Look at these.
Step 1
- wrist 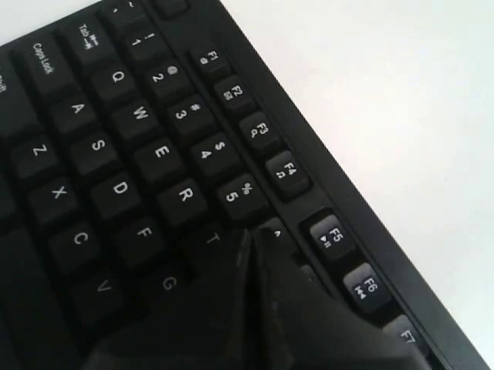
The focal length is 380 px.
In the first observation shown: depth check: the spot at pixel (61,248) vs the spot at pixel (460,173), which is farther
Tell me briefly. The spot at pixel (460,173) lies farther out.
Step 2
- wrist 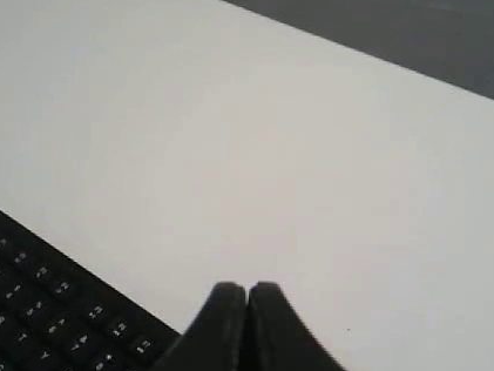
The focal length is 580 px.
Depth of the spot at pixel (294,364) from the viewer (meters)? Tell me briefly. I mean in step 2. 0.08 metres or so.
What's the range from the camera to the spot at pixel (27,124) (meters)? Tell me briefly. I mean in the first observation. 0.15 metres.
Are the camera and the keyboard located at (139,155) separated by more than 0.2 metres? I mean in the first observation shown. no
